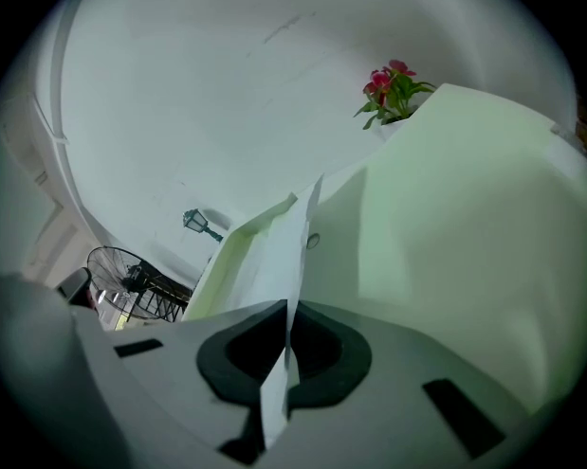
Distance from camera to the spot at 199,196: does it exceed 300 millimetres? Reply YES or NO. YES.
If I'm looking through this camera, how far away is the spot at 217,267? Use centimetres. 29.0 centimetres.
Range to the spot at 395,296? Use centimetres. 9.9 centimetres.
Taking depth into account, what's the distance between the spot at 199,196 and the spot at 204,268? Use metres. 0.638 metres.
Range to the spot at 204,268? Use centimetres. 85.7 centimetres.
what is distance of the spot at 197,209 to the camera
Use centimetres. 41.6 centimetres.
